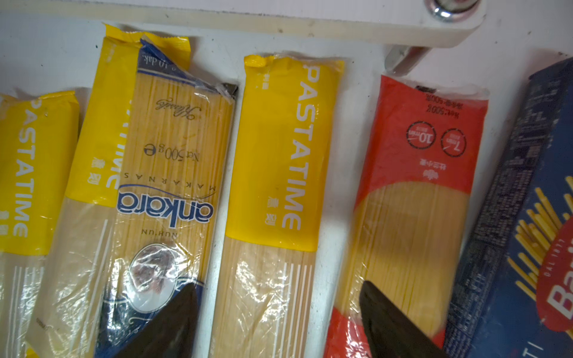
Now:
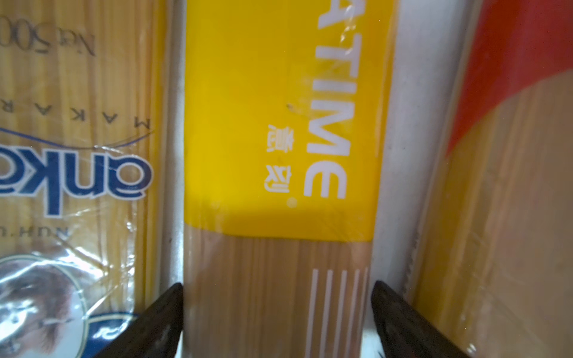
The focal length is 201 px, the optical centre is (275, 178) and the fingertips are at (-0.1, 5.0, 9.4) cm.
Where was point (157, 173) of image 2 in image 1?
[215, 211]
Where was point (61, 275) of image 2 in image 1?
[170, 255]
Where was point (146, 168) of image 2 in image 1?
[211, 208]
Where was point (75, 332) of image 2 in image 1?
[170, 285]
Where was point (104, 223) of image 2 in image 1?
[190, 233]
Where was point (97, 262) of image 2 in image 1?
[185, 251]
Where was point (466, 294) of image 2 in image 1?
[354, 281]
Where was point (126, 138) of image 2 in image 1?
[205, 195]
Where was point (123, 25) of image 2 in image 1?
[210, 148]
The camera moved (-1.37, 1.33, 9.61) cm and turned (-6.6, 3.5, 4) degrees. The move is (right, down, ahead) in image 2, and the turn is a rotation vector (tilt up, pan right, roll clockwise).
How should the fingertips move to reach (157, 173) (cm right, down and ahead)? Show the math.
Same point in image 1: (215, 211)
Lens distortion: small
Without the rotation = (215, 211) rotated by (6.6, -3.5, -4) degrees = (204, 193)
Disparity in x = 204 - 157 = 47 px
Pixels from centre = 204 - 275 = -71 px
Depth = (focal length × move right - pixels from centre × move ahead) / disparity = (201 × (-1.37) - (-71) × 9.61) / 47 = (-275.37 - (-682.31)) / 47 = 406.94 / 47 = 8.7 cm
Right of the camera = (x - centre x) × depth / focal length = (157 - 275) × 8.7 / 201 = -5.1 cm
Down from the camera = (y - centre y) × depth / focal length = (173 - 178) × 8.7 / 201 = -0.2 cm
Offset = (right, down, depth) - fingertips = (-5.1, -0.2, 8.7) - (-0.1, 5.0, 9.4) = (-5.0, -5.2, -0.7) cm
Is that point where the fingertips would close? no
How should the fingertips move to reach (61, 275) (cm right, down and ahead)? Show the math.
Same point in image 1: (170, 255)
Lens distortion: small
Without the rotation = (170, 255) rotated by (6.6, -3.5, -4) degrees = (163, 239)
Disparity in x = 163 - 61 = 102 px
Pixels from centre = 163 - 275 = -112 px
Depth = (focal length × move right - pixels from centre × move ahead) / disparity = (201 × (-1.37) - (-112) × 9.61) / 102 = (-275.37 - (-1076.32)) / 102 = 800.95 / 102 = 7.9 cm
Right of the camera ≈ -8.4 cm
Down from the camera ≈ 3.6 cm
Offset = (right, down, depth) - fingertips = (-8.4, 3.6, 7.9) - (-0.1, 5.0, 9.4) = (-8.3, -1.4, -1.5) cm
Is that point where the fingertips would close? no
